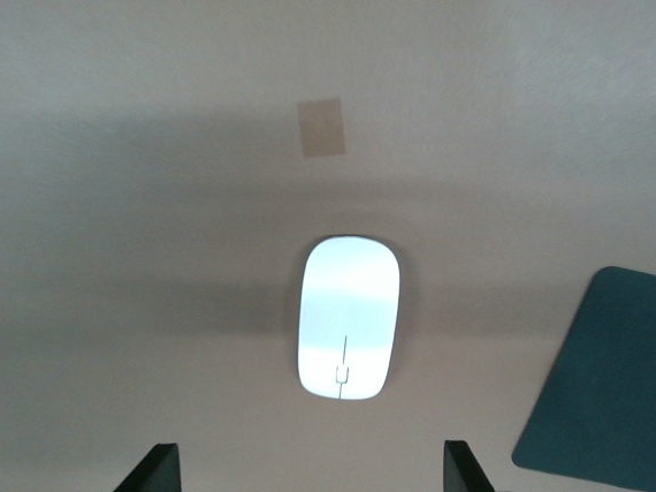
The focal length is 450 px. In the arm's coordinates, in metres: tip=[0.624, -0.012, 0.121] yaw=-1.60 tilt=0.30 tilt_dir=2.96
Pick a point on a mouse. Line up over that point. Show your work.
Mouse: at (349, 334)
Where the gripper would land: (333, 310)
Gap right in the picture ≈ 0.009 m
Gap up in the picture ≈ -0.017 m
Picture right, in the arm's axes = (cos(yaw), sin(yaw)) = (cos(-1.60), sin(-1.60)) = (-0.029, -1.000)
Picture up, in the arm's axes = (-sin(yaw), cos(yaw)) = (1.000, -0.029)
Move = gap right × picture right + gap up × picture up = 0.009 × (-0.029, -1.000) + (-0.017) × (1.000, -0.029) = (-0.017, -0.009) m
New position = tip + move = (0.624, -0.012) + (-0.017, -0.009) = (0.607, -0.021) m
Length of the move = √((-0.017)² + (-0.009)²) = 0.019 m
Already lined up (within 0.02 m)? 0.019 < 0.02, so yes
